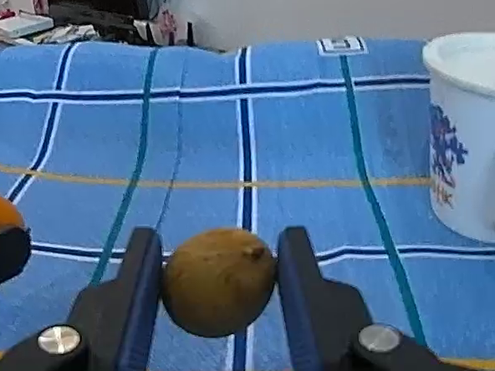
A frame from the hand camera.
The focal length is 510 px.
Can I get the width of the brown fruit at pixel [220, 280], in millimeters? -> 29 millimeters
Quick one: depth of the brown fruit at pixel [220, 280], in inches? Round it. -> 4 inches
